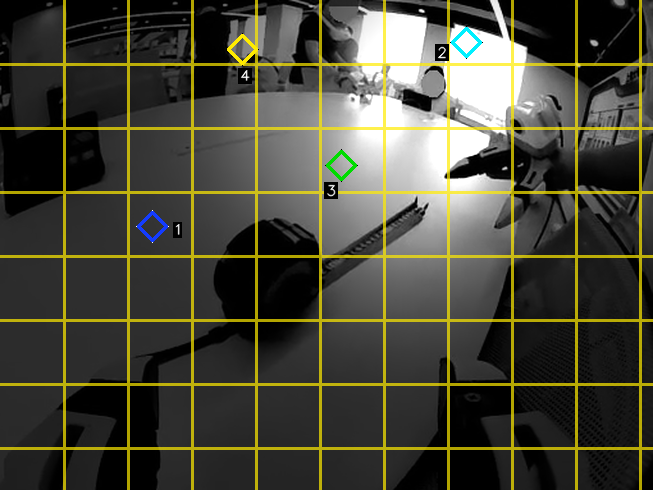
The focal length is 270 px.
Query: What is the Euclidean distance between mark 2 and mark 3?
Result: 580.0 centimeters or so.
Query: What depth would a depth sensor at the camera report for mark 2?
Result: Roughly 376.9 centimeters.
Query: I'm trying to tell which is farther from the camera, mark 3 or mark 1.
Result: Mark 3 is further.
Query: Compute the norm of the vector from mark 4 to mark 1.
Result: 734.9 centimeters
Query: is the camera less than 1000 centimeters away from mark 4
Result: Yep.
